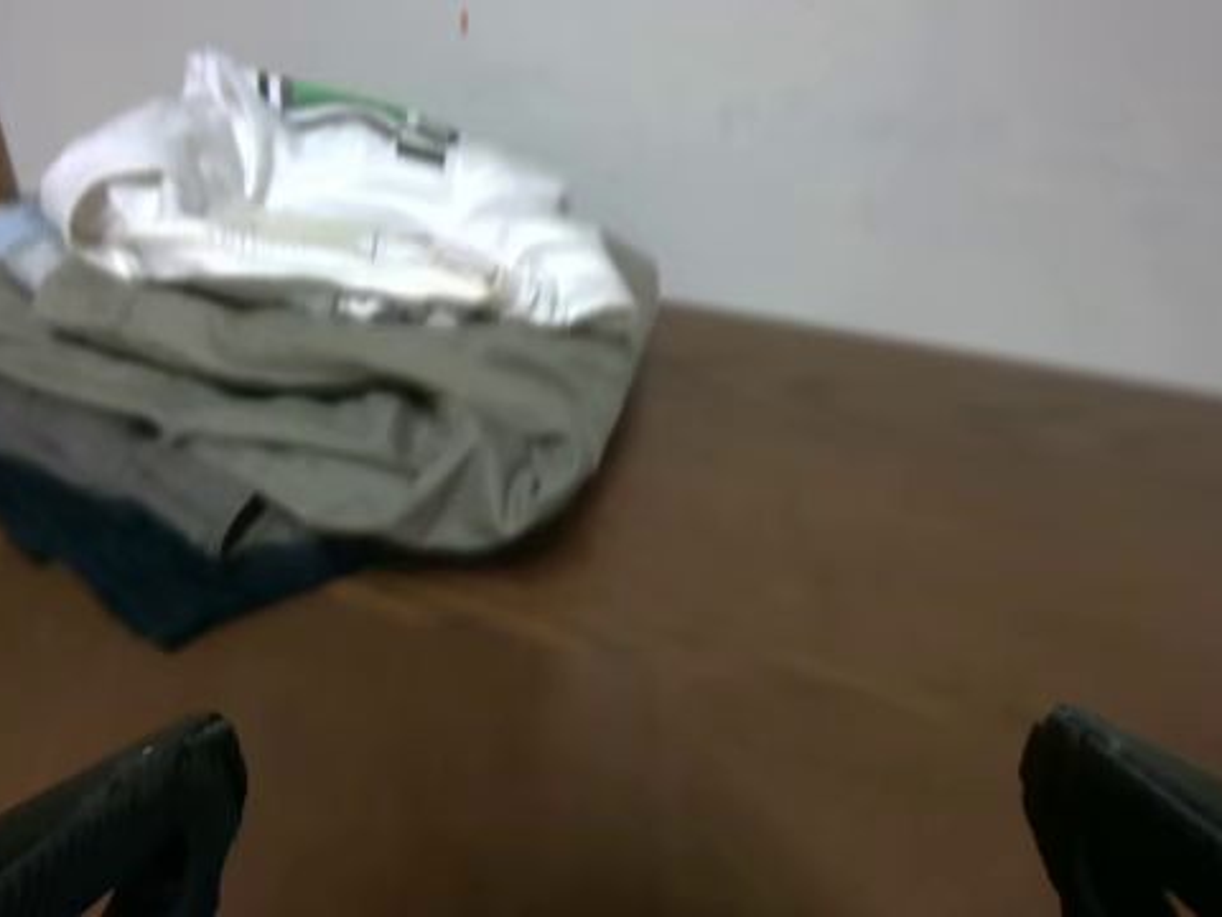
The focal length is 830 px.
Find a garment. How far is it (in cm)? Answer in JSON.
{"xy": [220, 189], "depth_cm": 35.8}
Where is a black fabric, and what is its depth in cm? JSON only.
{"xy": [176, 589], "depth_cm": 30.3}
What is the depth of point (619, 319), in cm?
37.4
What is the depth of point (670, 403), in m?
0.487
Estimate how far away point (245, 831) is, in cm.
24.5
